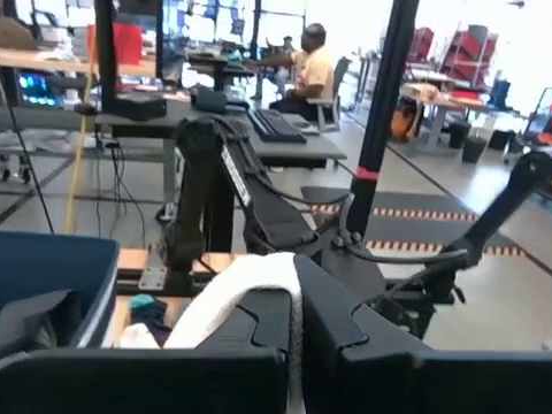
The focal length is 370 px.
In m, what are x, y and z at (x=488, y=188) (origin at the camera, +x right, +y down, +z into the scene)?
(2.347, -0.209, 4.225)

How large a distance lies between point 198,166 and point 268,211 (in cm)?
20.2

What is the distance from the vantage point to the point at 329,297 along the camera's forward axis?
7.8 cm

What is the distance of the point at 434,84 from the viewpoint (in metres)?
5.47

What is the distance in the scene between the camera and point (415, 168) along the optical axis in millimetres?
4574

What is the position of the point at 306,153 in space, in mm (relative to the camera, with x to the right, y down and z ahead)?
(97, -174, 1226)

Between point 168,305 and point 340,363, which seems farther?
point 168,305

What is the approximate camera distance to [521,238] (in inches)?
122.95

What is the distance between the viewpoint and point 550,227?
340.8 centimetres

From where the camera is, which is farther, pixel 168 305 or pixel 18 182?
pixel 18 182

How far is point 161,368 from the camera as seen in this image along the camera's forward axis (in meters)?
0.03

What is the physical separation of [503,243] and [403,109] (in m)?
2.95

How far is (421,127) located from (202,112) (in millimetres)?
5030

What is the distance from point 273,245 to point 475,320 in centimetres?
206.3

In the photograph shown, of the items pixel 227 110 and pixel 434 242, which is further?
pixel 434 242

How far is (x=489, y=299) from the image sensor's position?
227.9 centimetres

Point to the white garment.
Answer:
[231, 292]

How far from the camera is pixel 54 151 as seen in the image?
2322 mm
